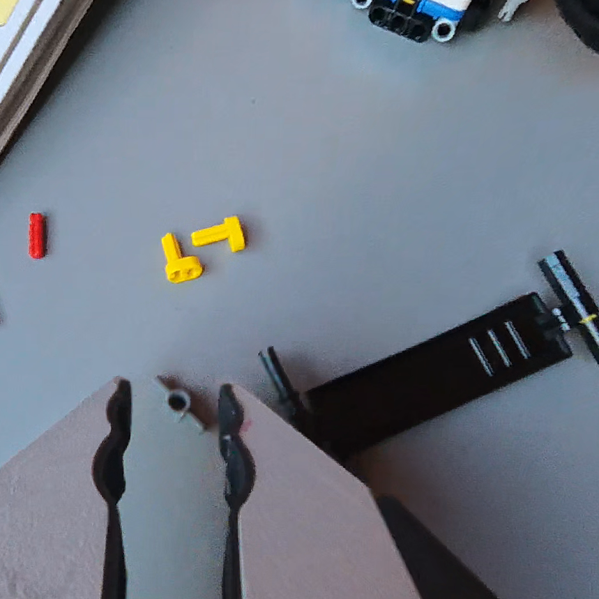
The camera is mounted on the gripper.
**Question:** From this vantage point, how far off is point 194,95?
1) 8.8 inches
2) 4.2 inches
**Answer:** 1

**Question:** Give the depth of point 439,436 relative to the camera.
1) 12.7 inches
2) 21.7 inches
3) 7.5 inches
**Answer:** 3

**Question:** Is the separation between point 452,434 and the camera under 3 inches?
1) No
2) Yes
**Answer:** 1

